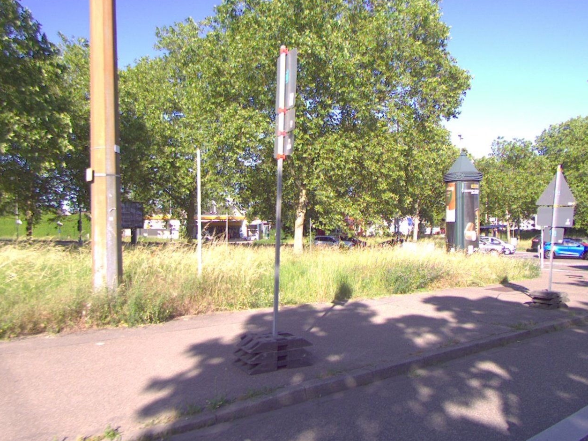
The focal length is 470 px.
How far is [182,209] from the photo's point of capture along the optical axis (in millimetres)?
39716

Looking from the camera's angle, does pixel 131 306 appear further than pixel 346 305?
No

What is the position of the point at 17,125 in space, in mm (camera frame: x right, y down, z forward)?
(-9617, -3180, 15792)

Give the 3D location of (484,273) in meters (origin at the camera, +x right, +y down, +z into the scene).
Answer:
(5.59, 1.52, 13.93)

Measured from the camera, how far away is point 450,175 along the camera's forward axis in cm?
2146

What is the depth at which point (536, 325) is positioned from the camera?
785cm

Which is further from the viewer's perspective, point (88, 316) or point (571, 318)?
point (571, 318)

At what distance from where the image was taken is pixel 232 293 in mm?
8624

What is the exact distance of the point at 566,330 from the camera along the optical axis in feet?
26.8

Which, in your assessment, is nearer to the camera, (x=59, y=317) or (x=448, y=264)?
(x=59, y=317)

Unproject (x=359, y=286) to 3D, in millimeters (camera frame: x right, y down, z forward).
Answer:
(1540, 1520, 11146)

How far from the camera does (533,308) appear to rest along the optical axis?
961 centimetres

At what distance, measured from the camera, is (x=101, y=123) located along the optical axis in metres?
7.50

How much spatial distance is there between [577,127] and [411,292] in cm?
8072

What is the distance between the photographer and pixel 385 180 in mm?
27448

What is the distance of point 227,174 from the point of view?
29.0m

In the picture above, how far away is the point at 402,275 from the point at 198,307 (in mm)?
5654

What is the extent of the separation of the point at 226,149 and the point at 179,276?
22.6 meters

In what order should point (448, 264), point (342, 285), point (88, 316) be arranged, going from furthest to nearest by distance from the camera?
point (448, 264) → point (342, 285) → point (88, 316)

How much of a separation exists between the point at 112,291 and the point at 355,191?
23823 millimetres

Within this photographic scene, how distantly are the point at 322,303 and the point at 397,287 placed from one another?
2.87 metres

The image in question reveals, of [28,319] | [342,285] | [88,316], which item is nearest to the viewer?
[28,319]

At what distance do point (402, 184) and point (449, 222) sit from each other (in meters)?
10.0
